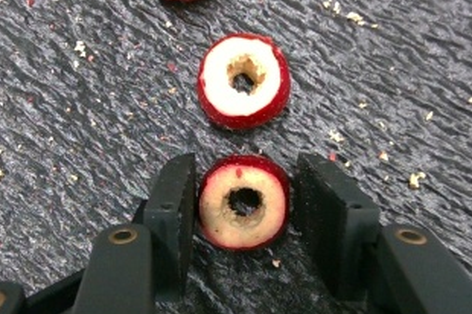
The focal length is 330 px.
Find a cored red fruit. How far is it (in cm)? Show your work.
Location: (244, 183)
Endpoints: (243, 156), (243, 249)
Apparent span = 249 − 156 = 93 px
True span ≈ 2.9 cm
Distance from the camera = focal length × true span ÷ apparent span = 330 × 2.9 ÷ 93 = 10.3 cm
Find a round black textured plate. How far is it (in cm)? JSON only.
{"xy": [87, 118], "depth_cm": 12.7}
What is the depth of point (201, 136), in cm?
12.3
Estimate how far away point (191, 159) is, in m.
0.11
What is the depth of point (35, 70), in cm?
12.7
